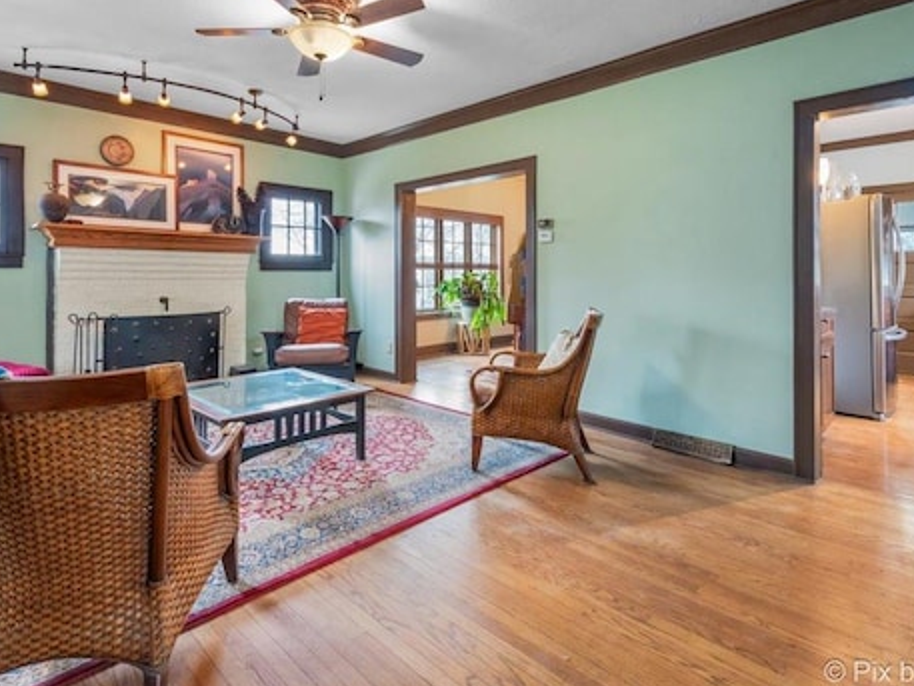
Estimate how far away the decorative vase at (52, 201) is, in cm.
414.8
